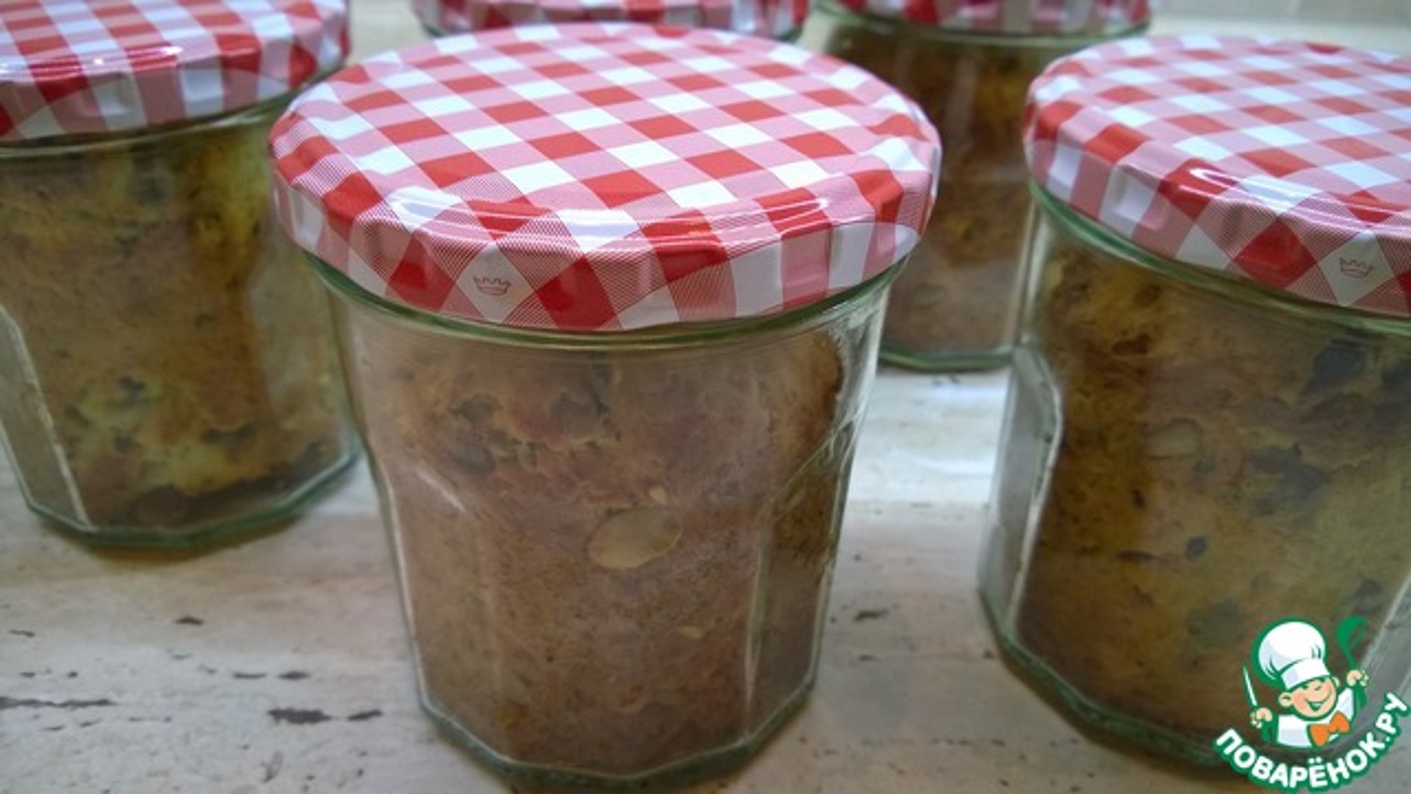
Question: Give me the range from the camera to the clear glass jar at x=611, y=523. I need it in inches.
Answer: 9.0

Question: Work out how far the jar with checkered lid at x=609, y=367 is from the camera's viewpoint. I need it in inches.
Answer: 8.5

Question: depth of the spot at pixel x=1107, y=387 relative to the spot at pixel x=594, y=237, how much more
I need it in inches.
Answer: 1.8

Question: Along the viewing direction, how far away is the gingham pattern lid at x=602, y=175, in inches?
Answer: 8.7

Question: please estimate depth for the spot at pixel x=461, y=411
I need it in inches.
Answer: 8.8

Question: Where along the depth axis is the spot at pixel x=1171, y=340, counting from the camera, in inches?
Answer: 9.4

